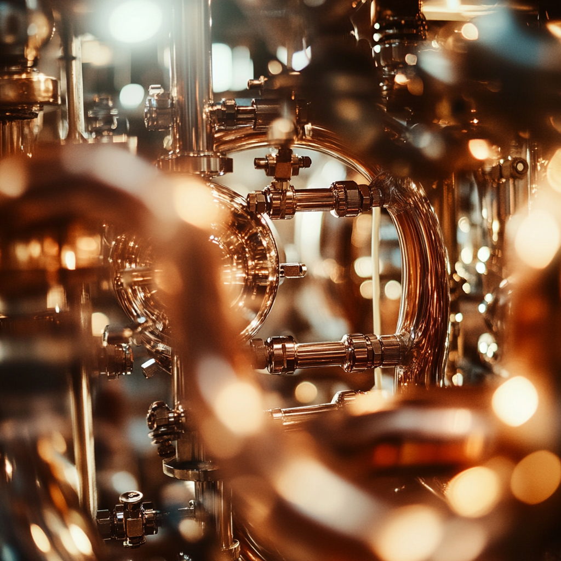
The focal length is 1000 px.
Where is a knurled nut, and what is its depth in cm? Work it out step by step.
Pixel: (281, 354)
Edge pixels: (281, 336), (282, 372)
Span in pixels = √((282 - 281)² + (372 - 336)²) = 36 px
True span ≈ 2.5 cm
Depth = focal length × true span / span in pixels = 1000 × 2.5 / 36 = 69.4 cm
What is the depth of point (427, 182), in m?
0.753
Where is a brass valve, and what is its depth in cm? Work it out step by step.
Pixel: (130, 520)
Edge pixels: (97, 527), (161, 514)
Span in pixels = √((161 - 97)² + (527 - 514)²) = 65 px
True span ≈ 4.4 cm
Depth = focal length × true span / span in pixels = 1000 × 4.4 / 65 = 67.7 cm
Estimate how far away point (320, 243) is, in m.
0.886
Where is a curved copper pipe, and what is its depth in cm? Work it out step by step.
Pixel: (414, 253)
Edge pixels: (313, 125), (443, 377)
Span in pixels = √((443 - 313)² + (377 - 125)²) = 284 px
True span ≈ 20.8 cm
Depth = focal length × true span / span in pixels = 1000 × 20.8 / 284 = 73.2 cm
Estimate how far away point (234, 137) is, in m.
0.705
